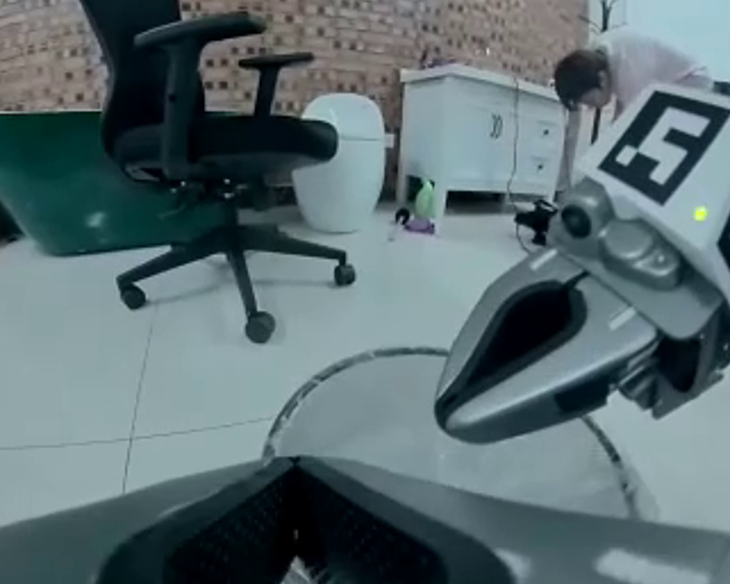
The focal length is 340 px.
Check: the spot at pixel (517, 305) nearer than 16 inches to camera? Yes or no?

yes

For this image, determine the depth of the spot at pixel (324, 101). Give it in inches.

61 inches from the camera.

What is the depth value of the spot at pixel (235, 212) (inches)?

36 inches from the camera.

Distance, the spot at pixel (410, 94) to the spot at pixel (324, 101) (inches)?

They're about 26 inches apart.

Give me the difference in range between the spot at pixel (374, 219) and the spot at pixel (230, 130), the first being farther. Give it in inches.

About 46 inches further away.

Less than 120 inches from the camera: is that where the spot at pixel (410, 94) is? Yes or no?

yes

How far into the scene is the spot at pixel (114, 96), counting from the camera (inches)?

Somewhere near 22 inches.

